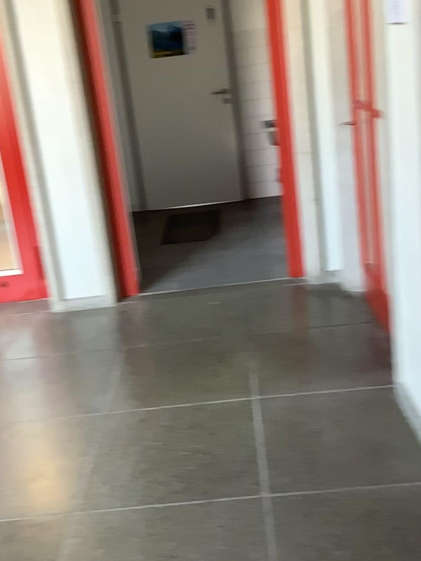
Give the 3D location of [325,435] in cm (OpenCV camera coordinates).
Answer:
(44, 59, 292)

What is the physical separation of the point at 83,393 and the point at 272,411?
36.1 inches

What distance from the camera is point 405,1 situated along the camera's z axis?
2323 mm

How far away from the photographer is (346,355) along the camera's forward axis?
3.58 meters

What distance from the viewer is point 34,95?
4226 millimetres

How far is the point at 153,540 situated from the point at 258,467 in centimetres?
51

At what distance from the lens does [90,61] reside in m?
4.23

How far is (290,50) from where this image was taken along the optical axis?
162 inches

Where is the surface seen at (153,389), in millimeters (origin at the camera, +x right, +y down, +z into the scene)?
(-261, 500, 3435)

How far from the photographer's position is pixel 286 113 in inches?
167

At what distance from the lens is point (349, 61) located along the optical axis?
3.86m

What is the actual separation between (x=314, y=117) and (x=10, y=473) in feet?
8.42

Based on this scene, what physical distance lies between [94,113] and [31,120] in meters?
0.38

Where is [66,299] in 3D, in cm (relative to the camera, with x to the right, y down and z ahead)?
(-89, 11, 458)

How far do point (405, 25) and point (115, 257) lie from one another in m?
2.61

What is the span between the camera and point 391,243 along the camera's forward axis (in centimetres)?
312

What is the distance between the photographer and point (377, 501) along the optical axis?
2.51m
